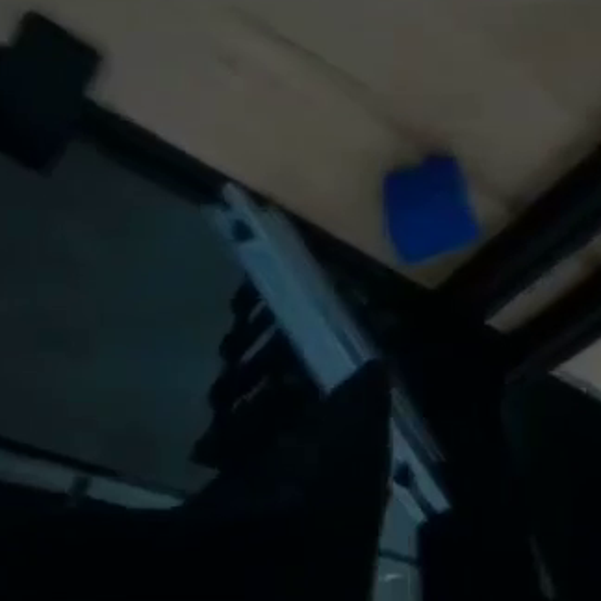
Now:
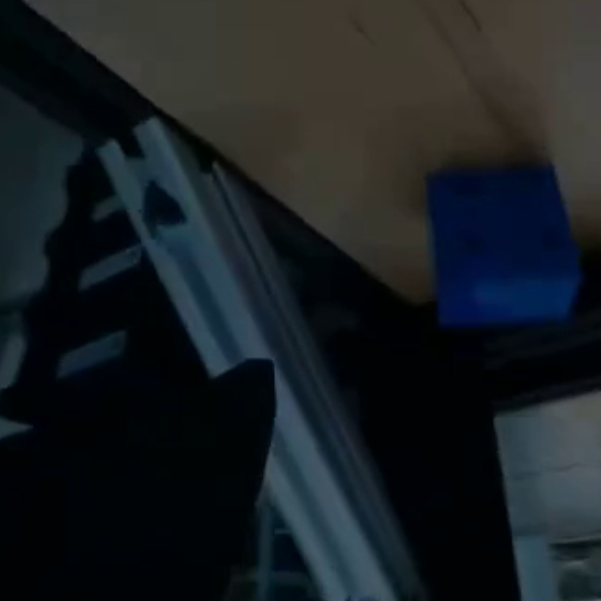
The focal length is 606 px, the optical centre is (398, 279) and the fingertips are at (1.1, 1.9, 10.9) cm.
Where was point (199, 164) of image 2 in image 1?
[258, 206]
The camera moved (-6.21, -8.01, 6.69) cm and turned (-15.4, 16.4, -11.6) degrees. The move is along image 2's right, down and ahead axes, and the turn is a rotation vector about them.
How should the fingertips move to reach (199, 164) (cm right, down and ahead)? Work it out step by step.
Match in image 1: (258, 206)
Lens distortion: small
Without the rotation = (258, 206) rotated by (15.4, -16.4, 11.6) degrees = (76, -43)
Parallax in y = -43 - 164 = -207 px
Pixels from centre = -43 - 279 = -322 px
Depth = (focal length * move down - pixels from centre * move ahead) / parallax = (606 * (-8.01) - (-322) * 6.69) / (-207) = (-4854.06 - (-2154.18)) / (-207) = -2699.88 / (-207) = 13.0 cm
Right of the camera = (x - centre x) * depth / focal length = (199 - 398) * 13.0 / 606 = -4.3 cm
Down from the camera = (y - centre y) * depth / focal length = (164 - 279) * 13.0 / 606 = -2.5 cm
Offset = (right, down, depth) - fingertips = (-4.3, -2.5, 13.0) - (1.1, 1.9, 10.9) = (-5.4, -4.4, 2.1) cm
Between the fingers? no
